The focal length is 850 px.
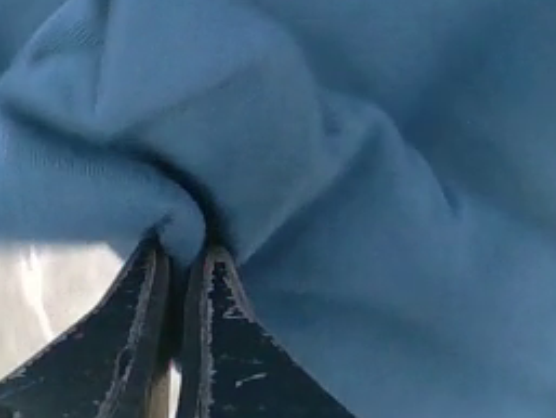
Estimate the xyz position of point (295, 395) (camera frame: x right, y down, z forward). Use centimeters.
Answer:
(0.2, 1.8, 8.4)

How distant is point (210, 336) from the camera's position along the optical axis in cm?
10.0

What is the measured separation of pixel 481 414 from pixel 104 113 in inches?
4.56

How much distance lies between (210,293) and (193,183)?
0.167ft

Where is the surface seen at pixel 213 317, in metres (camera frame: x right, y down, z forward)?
(-0.008, 0.013, 0.106)

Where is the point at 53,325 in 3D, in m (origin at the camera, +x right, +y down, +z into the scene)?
(-0.102, 0.053, 0.382)

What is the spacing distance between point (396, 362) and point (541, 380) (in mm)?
37

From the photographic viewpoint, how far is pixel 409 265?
0.198 meters

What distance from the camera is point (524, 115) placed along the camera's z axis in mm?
261

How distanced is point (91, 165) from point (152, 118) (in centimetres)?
1.5

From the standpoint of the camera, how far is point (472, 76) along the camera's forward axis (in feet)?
0.857

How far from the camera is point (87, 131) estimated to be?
0.160m

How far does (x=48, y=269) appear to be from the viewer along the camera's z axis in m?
0.375

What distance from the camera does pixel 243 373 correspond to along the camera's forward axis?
89 millimetres

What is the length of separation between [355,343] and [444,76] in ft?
0.329

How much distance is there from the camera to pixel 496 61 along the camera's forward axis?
26.2 centimetres

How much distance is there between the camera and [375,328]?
0.199 meters
